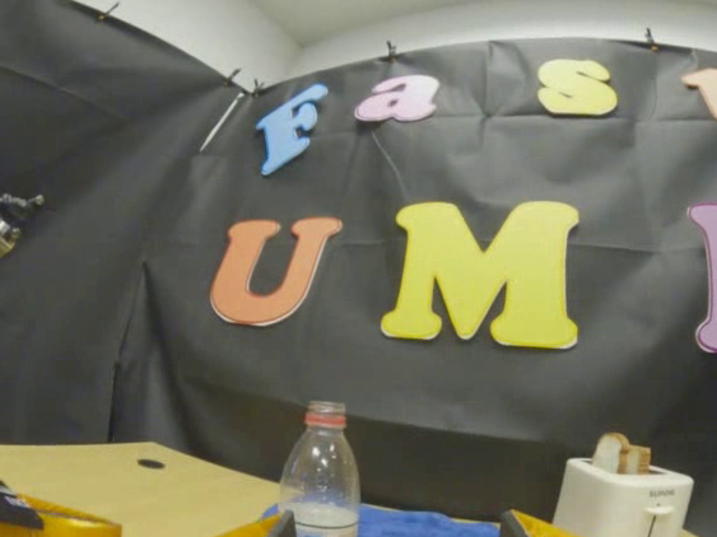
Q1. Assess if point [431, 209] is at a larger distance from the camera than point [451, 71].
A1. no

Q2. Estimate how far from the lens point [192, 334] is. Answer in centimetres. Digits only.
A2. 98.7

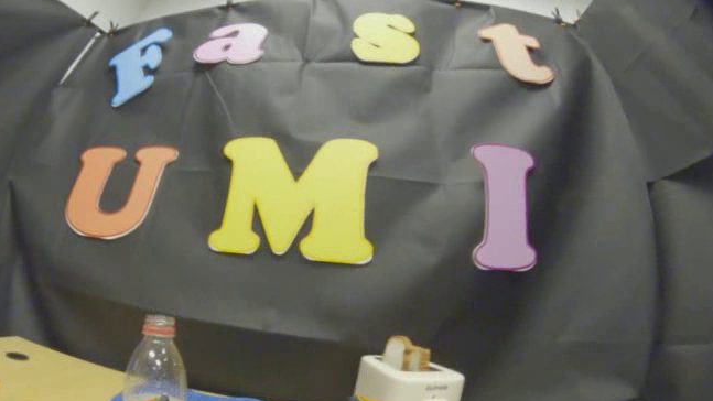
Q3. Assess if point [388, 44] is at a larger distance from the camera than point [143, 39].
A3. no

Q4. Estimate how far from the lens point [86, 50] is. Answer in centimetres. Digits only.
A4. 119.5

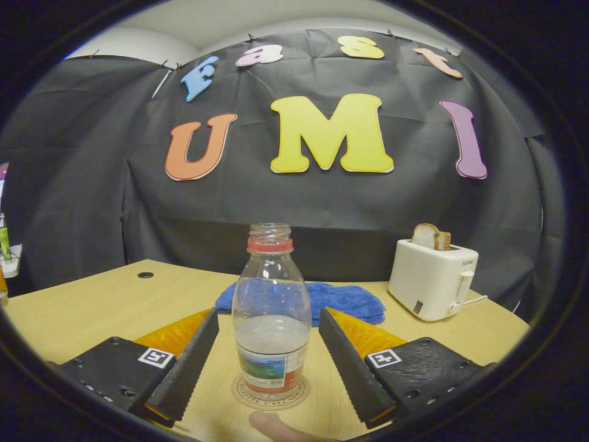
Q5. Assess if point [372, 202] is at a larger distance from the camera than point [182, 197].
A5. no

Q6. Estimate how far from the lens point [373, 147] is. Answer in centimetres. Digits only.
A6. 51.1

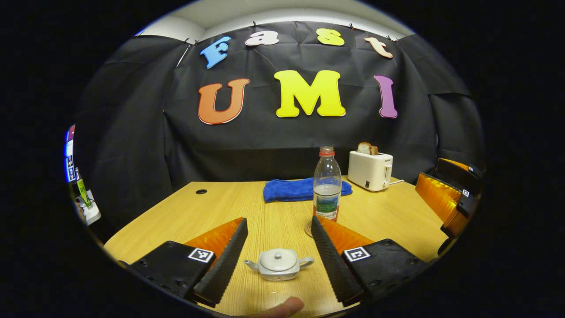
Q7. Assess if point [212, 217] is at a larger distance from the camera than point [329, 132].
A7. no

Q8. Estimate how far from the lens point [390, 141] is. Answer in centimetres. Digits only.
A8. 61.1

